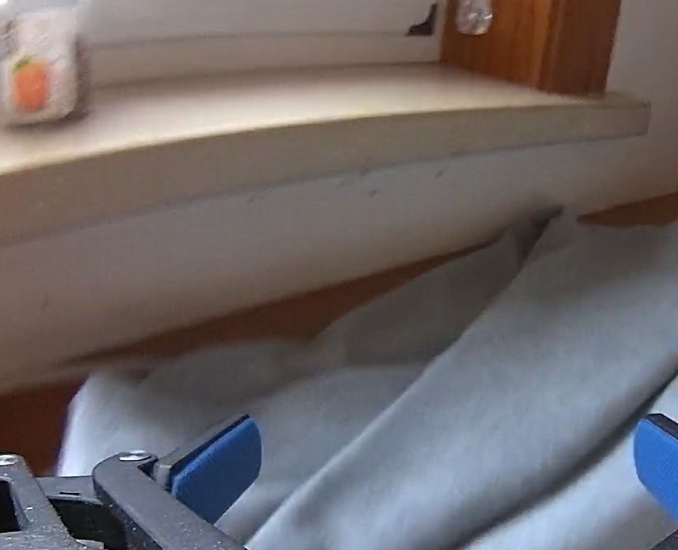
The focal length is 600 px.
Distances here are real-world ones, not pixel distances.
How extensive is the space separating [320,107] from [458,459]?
0.176 m

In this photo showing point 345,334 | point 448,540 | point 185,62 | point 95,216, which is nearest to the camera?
point 448,540

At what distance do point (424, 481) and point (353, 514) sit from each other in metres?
0.030

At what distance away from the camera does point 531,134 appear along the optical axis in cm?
35.2

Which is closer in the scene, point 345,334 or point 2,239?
point 2,239

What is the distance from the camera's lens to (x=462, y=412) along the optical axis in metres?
0.238

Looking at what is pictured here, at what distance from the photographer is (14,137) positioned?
228 millimetres

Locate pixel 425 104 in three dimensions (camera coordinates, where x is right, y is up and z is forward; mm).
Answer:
(44, 91, 309)

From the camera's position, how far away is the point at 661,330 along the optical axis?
0.981 ft

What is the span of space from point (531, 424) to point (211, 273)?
18.0cm

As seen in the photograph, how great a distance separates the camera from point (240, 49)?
369mm

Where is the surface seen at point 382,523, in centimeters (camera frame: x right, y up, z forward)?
(1.3, -8.5, 19.2)

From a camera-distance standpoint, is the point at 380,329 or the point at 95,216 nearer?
the point at 95,216

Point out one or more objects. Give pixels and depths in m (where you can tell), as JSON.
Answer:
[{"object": "small jar", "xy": [36, 47], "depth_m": 0.229}, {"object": "light grey sweatshirt", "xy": [515, 368], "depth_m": 0.261}, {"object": "window sill", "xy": [274, 127]}]

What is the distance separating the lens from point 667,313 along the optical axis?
0.313 meters

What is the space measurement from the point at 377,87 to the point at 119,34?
0.160m

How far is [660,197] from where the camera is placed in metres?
0.571

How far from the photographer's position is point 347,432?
9.29 inches
